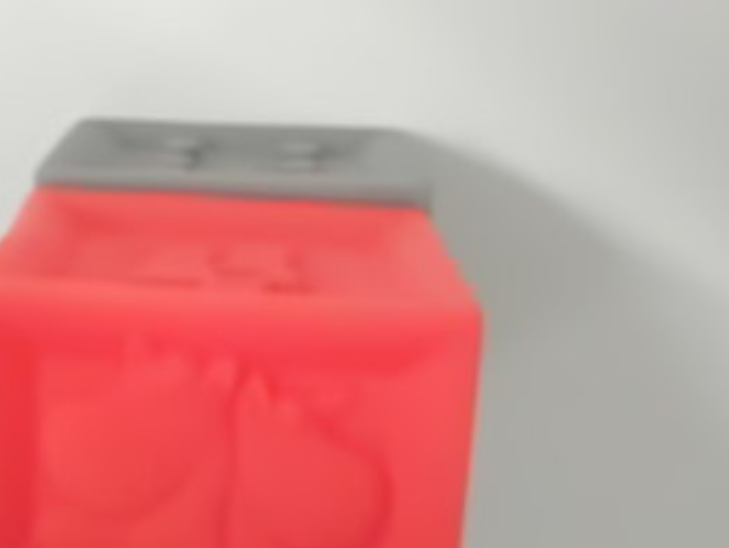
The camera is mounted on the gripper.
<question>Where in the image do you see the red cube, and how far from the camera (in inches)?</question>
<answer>(x=210, y=505), 5.7 inches</answer>
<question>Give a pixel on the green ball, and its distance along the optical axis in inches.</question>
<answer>Not in the image</answer>
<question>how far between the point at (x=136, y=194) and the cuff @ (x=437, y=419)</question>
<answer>No cuff in view</answer>
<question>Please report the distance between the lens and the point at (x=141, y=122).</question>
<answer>9.3 inches</answer>
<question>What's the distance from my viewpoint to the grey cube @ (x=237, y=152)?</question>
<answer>8.9 inches</answer>
